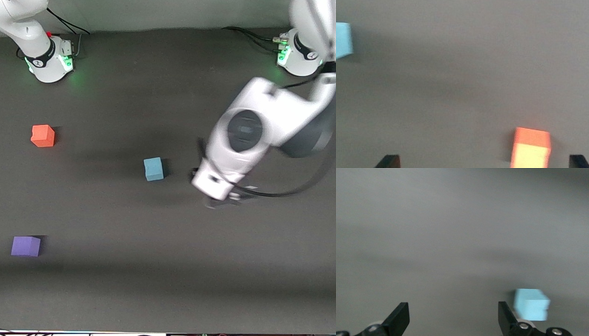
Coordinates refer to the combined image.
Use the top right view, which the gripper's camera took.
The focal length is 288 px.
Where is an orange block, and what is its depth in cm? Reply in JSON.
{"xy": [530, 150], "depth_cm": 53.1}
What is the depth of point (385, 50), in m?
0.571
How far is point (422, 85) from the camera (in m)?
0.582
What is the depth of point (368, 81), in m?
0.594
